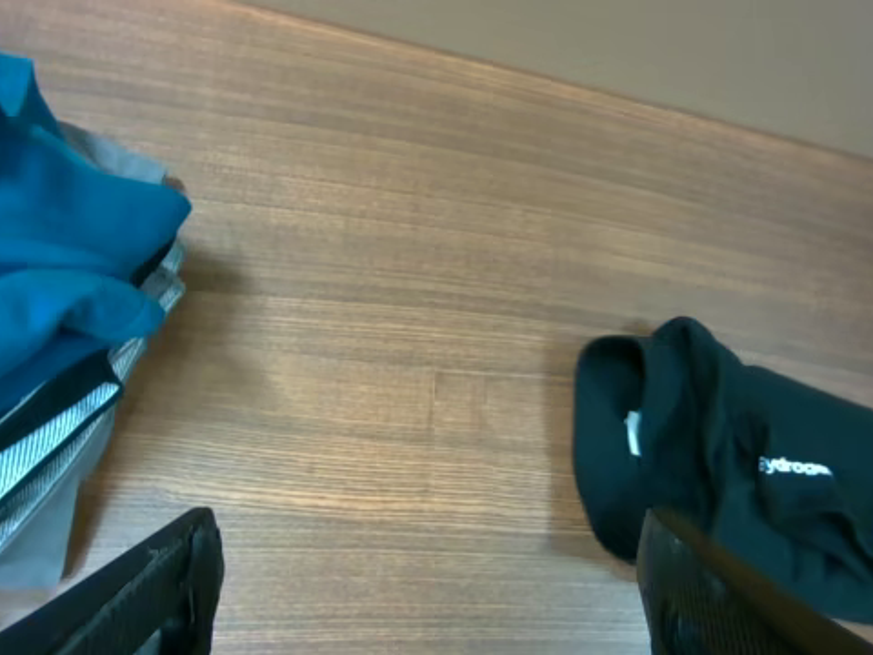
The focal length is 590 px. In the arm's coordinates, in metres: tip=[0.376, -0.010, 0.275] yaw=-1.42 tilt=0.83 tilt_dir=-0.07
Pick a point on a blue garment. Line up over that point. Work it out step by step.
Blue garment: at (4, 235)
Where the gripper would land: (321, 541)
Error right in the image ~ -0.144 m
Error up in the image ~ 0.116 m
Image right, in the arm's axes = (cos(yaw), sin(yaw)) = (cos(-1.42), sin(-1.42)) = (0.150, -0.989)
Image up, in the arm's axes = (-sin(yaw), cos(yaw)) = (0.989, 0.150)
Move = error right * image right + error up * image up = -0.144 * (0.150, -0.989) + 0.116 * (0.989, 0.150) = (0.093, 0.160) m
New position = tip + move = (0.376, -0.010) + (0.093, 0.160) = (0.469, 0.150) m
Distance to move = sqrt(0.093**2 + 0.160**2) = 0.185 m
Lined up before moving (within 0.02 m)? 0.185 >= 0.02, so no
